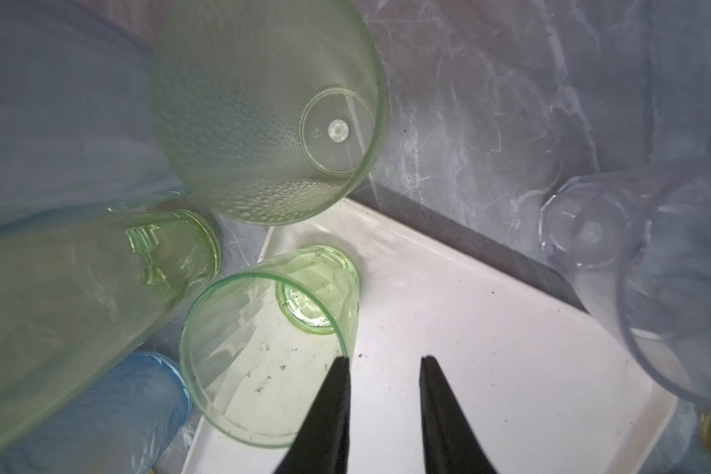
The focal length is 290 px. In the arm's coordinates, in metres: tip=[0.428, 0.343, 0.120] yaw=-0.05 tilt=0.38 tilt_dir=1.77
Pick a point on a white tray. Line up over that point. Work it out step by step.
White tray: at (563, 406)
Going straight down, the gripper lands at: (401, 270)
Gap right in the image ≈ 0.107 m
Gap up in the image ≈ -0.085 m
Image right, in the arm's axes = (cos(yaw), sin(yaw)) = (cos(-0.05), sin(-0.05)) = (0.999, -0.050)
Image up, in the arm's axes = (-sin(yaw), cos(yaw)) = (0.050, 0.999)
Move = gap right · image right + gap up · image up = 0.107 · (0.999, -0.050) + (-0.085) · (0.050, 0.999) = (0.103, -0.090) m
Target = tip + move = (0.428, 0.343) + (0.103, -0.090) = (0.531, 0.253) m
Length of the move = √(0.103² + (-0.090)²) = 0.137 m
Already lined up (within 0.02 m)? 0.137 ≥ 0.02, so no
